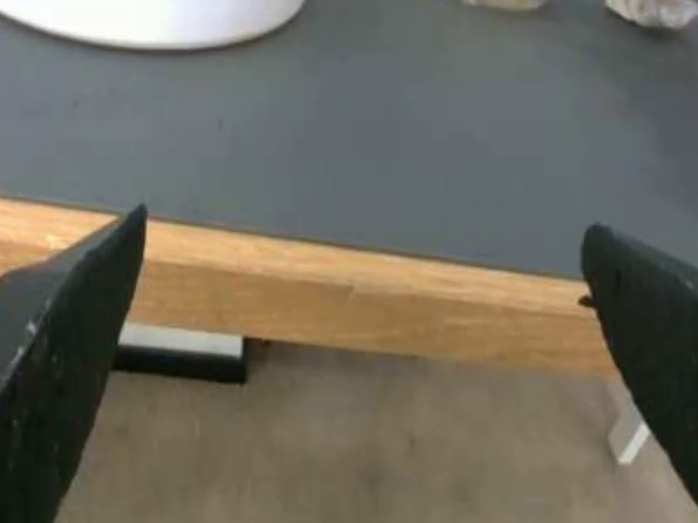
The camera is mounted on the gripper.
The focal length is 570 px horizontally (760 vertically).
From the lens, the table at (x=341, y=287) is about 0.198 m away.
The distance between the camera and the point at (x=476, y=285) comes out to 0.207 m.
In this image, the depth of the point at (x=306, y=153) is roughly 0.234 m.
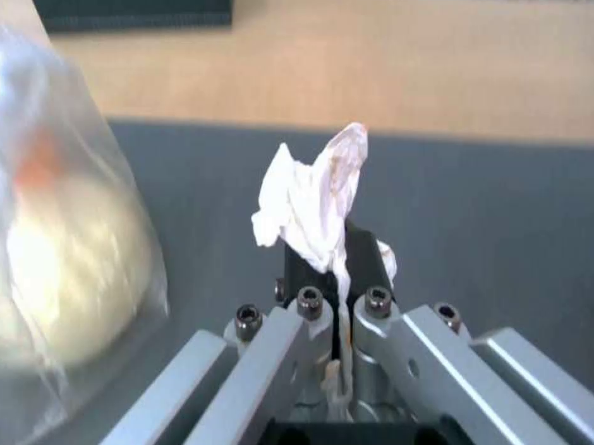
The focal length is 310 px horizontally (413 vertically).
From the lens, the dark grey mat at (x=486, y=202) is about 0.209 m away.
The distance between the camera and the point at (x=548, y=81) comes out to 0.306 m.
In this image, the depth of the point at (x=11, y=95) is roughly 0.114 m.
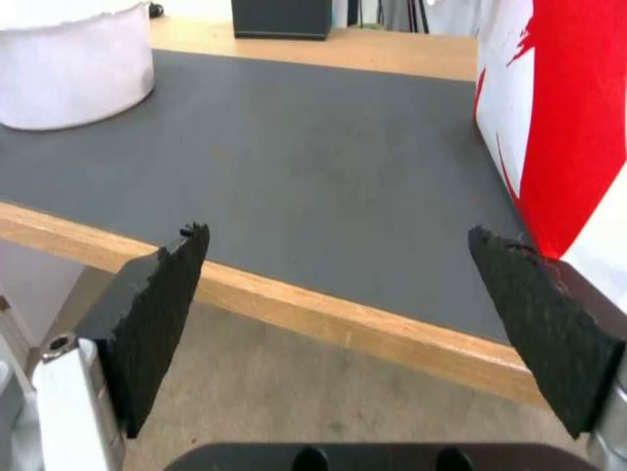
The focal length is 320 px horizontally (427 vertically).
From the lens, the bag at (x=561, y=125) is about 0.200 m away.
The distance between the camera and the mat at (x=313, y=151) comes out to 0.353 m.
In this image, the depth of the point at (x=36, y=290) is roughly 1.146 m.
